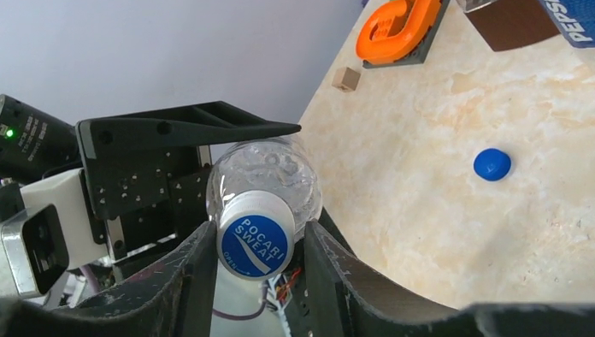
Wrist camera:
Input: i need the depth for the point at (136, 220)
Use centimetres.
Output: 24.2 centimetres
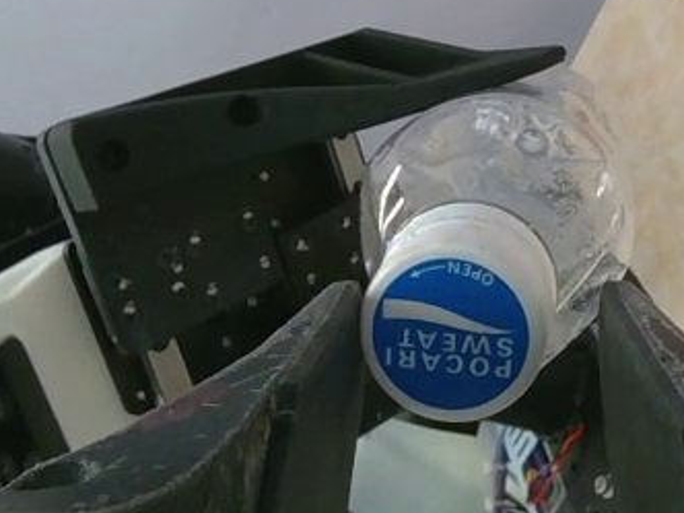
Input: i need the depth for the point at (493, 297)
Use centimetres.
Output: 13.3 centimetres
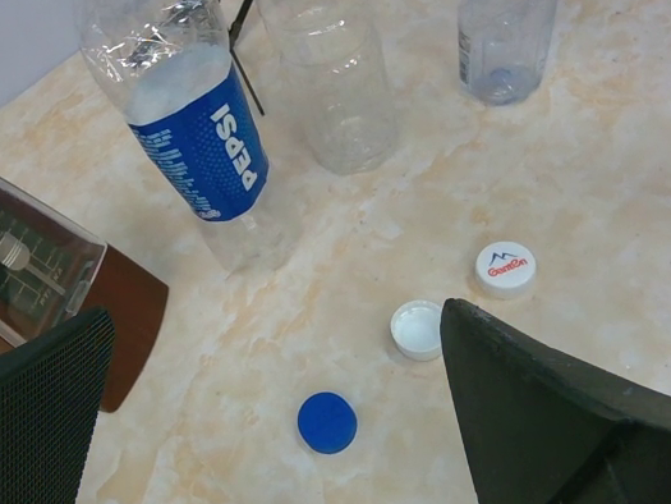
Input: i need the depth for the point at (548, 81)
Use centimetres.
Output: 40.3 centimetres
